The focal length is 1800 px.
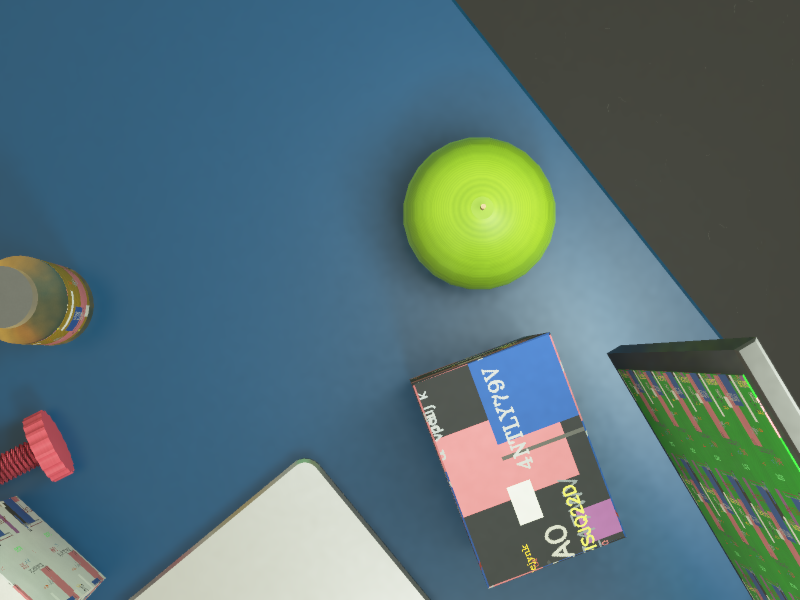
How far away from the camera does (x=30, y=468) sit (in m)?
0.98

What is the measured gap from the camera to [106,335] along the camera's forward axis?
3.282 ft

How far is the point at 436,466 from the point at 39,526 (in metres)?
0.22

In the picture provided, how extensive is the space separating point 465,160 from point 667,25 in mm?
1001

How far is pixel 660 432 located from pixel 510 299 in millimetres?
166

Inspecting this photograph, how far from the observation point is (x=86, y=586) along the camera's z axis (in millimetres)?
944

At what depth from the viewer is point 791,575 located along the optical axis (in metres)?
0.71

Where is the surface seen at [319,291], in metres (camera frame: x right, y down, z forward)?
(-0.045, -0.005, 1.001)

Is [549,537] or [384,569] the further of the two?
[384,569]

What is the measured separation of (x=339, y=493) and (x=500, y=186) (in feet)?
0.64

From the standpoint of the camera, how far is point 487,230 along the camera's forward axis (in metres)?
0.93

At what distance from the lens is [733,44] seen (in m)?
1.88

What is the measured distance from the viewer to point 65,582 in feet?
3.01

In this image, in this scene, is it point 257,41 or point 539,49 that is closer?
point 257,41

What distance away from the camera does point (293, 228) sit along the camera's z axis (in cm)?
100.3

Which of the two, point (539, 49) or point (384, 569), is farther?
point (539, 49)

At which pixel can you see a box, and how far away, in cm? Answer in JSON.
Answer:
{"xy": [517, 458], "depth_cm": 82.9}

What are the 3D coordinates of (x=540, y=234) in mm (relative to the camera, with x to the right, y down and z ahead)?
(74, -34, 942)
